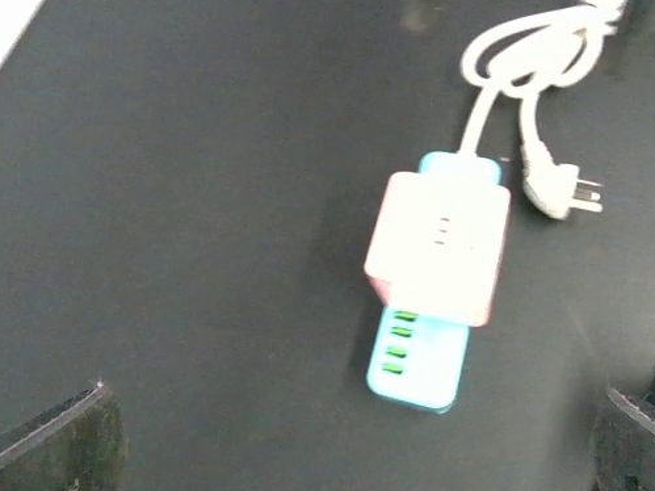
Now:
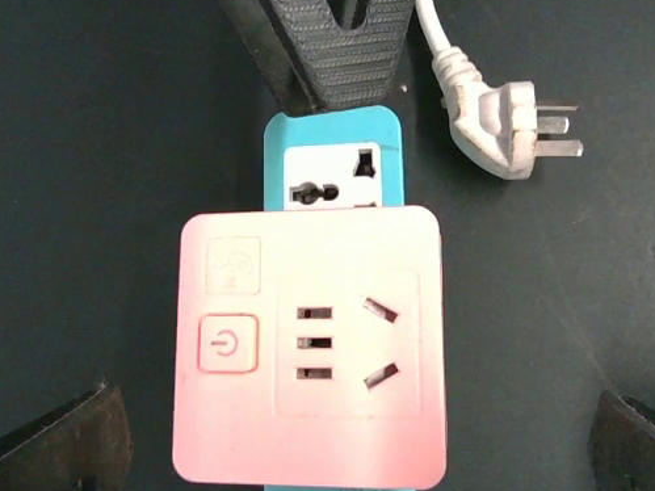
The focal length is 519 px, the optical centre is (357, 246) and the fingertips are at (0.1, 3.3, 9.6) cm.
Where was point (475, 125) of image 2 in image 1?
[538, 181]
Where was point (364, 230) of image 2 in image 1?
[473, 189]
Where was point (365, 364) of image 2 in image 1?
[459, 244]
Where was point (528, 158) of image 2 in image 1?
[564, 205]
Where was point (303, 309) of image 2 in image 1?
[439, 216]
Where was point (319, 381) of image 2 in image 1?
[438, 244]
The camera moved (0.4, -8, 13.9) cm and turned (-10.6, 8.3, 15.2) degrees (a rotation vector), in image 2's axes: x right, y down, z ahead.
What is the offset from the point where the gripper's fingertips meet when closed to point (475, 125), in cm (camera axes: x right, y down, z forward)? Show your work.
Same point in image 1: (538, 181)
Lens distortion: small
Corrected for the turn = (538, 181) rotated by (10.6, -8.3, -15.2) degrees = (428, 49)
Parallax in y = 49 - 125 = -76 px
Pixels from centre = 49 - 246 = -197 px
Depth = (focal length * move down - pixels from centre * move ahead) / parallax = (519 * (-8) - (-197) * 13.9) / (-76) = (-4152 - (-2738.3)) / (-76) = -1413.7 / (-76) = 18.6 cm
Right of the camera = (x - centre x) * depth / focal length = (475 - 357) * 18.6 / 519 = 4.2 cm
Down from the camera = (y - centre y) * depth / focal length = (125 - 246) * 18.6 / 519 = -4.3 cm
From the fingertips = (right, down, depth) - fingertips = (4.2, -4.3, 18.6) - (0.1, 3.3, 9.6) = (4.1, -7.6, 9.0) cm
Is that point where the fingertips would close? no
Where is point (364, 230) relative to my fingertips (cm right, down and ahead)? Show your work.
Same point in image 1: (473, 189)
Lens distortion: small
Corrected for the turn = (473, 189) rotated by (10.6, -8.3, -15.2) degrees = (368, 72)
Parallax in y = 72 - 230 = -158 px
Pixels from centre = 72 - 246 = -174 px
Depth = (focal length * move down - pixels from centre * move ahead) / parallax = (519 * (-8) - (-174) * 13.9) / (-158) = (-4152 - (-2418.6)) / (-158) = -1733.4 / (-158) = 11.0 cm
Right of the camera = (x - centre x) * depth / focal length = (364 - 357) * 11.0 / 519 = 0.1 cm
Down from the camera = (y - centre y) * depth / focal length = (230 - 246) * 11.0 / 519 = -0.3 cm
From the fingertips = (right, down, depth) - fingertips = (0.1, -0.3, 11.0) - (0.1, 3.3, 9.6) = (0.0, -3.6, 1.4) cm
Is that point where the fingertips would close? no
